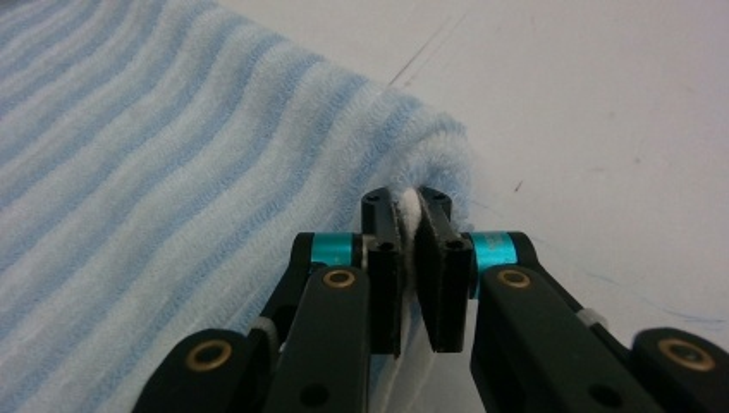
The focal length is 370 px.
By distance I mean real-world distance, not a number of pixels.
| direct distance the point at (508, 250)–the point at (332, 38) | 5 in |
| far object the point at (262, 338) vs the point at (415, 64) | The point at (415, 64) |
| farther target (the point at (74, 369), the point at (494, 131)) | The point at (494, 131) |
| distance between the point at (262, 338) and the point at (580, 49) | 6 in |
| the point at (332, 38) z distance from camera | 6 in |
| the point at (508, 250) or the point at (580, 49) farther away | The point at (580, 49) |
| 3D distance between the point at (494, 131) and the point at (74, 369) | 5 in |
